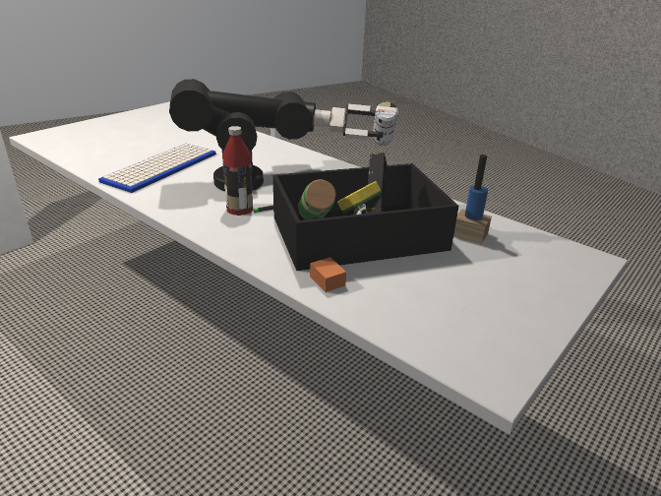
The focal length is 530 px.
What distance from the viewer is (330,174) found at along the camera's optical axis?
1354 millimetres

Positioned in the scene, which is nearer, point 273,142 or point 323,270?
point 323,270

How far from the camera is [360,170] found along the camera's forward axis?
1373 mm

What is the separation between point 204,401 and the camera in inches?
65.95

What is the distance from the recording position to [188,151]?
1.720 m

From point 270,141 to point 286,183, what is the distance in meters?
0.592

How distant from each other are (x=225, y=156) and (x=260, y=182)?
0.739 feet

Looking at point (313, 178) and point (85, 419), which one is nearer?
point (313, 178)

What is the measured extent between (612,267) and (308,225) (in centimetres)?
71.7

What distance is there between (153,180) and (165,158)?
14.6 cm

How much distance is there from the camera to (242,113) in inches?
56.90

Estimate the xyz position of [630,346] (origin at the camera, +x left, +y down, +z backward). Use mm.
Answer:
(-1117, 368, -1963)

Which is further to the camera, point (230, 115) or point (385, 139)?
point (385, 139)

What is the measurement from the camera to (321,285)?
1113 mm

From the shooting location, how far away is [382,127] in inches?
59.76

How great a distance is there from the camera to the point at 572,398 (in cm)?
173.4

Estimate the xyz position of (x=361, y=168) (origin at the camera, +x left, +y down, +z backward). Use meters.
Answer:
(-0.080, -0.206, -1.372)
